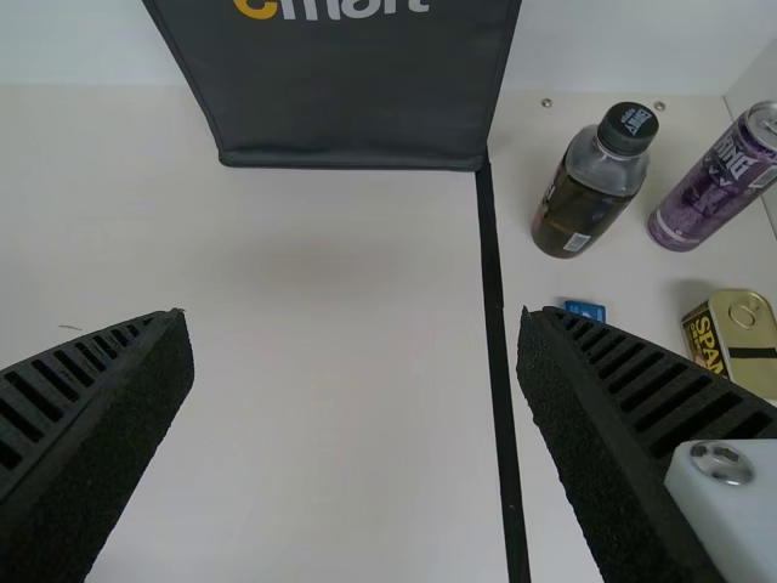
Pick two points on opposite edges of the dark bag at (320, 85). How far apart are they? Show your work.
Actual span ≈ 28.8 cm
Opposite edges: (191, 85), (499, 85)
Apparent span = 499 - 191 = 308 px
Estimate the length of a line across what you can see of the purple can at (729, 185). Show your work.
Actual span ≈ 5.7 cm
Opposite edges: (702, 158), (748, 204)
Apparent span = √((748 - 702)² + (204 - 158)²) = 65 px
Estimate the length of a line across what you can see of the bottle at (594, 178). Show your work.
Actual span ≈ 6.6 cm
Opposite edges: (561, 162), (633, 198)
Apparent span = √((633 - 561)² + (198 - 162)²) = 80 px
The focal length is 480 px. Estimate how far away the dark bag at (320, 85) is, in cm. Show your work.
Distance from the camera = focal length · actual span / apparent span = 480 · 28.8 / 308 = 44.9 cm
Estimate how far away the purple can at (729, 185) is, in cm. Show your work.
Distance from the camera = focal length · actual span / apparent span = 480 · 5.7 / 65 = 42.1 cm
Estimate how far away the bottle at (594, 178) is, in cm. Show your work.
Distance from the camera = focal length · actual span / apparent span = 480 · 6.6 / 80 = 39.6 cm
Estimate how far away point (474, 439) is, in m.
0.420
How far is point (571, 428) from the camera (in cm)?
8.5
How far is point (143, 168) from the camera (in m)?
0.539
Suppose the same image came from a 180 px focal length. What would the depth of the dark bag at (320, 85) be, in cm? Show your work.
Distance from the camera = focal length · actual span / apparent span = 180 · 28.8 / 308 = 16.8 cm
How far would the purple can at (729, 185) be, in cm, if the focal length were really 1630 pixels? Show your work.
Distance from the camera = focal length · actual span / apparent span = 1630 · 5.7 / 65 = 142.9 cm
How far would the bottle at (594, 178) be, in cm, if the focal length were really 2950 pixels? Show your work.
Distance from the camera = focal length · actual span / apparent span = 2950 · 6.6 / 80 = 243.4 cm
